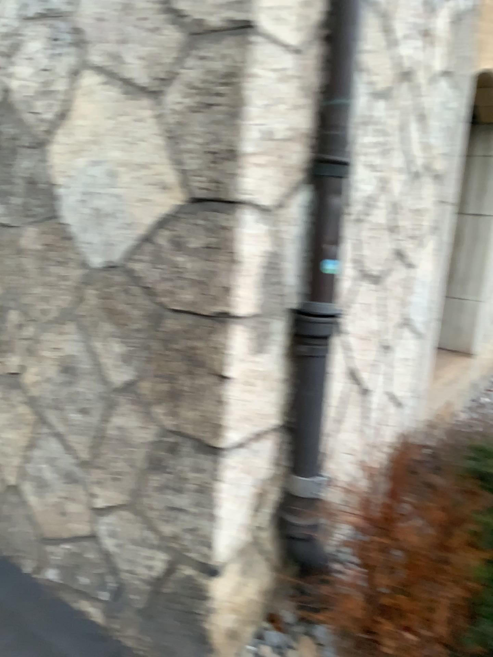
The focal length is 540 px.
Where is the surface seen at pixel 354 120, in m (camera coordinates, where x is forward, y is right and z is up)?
(1.60, 0.32, 0.59)

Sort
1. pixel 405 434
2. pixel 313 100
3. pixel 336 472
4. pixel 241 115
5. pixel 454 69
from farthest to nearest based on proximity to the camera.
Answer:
pixel 405 434, pixel 454 69, pixel 336 472, pixel 313 100, pixel 241 115

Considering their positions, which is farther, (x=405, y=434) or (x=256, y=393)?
(x=405, y=434)

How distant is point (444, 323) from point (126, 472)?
3.42 meters

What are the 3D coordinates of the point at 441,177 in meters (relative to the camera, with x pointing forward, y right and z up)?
(2.63, 0.95, 0.70)

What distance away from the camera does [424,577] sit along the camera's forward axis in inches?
68.7

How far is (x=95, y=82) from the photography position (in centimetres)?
172

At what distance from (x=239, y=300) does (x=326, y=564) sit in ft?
3.29

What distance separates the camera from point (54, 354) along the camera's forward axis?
79.3 inches

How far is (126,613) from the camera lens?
1927mm

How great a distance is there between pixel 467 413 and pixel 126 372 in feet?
7.01

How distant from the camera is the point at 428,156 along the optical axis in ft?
8.02

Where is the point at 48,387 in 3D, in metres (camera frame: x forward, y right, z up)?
(2.06, -0.75, -0.25)

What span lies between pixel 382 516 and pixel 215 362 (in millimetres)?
811

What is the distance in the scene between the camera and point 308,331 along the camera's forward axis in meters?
1.74

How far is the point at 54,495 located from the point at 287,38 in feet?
5.89

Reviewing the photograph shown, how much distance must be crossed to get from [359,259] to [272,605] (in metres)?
1.25

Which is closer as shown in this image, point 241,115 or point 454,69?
point 241,115

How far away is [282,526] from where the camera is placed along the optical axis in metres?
1.86

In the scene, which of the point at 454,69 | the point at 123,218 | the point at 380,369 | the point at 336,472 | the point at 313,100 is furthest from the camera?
the point at 454,69

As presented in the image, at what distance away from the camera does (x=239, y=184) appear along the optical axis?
1.44 m

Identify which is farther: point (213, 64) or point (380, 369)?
point (380, 369)

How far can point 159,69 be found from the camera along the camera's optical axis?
5.10 feet
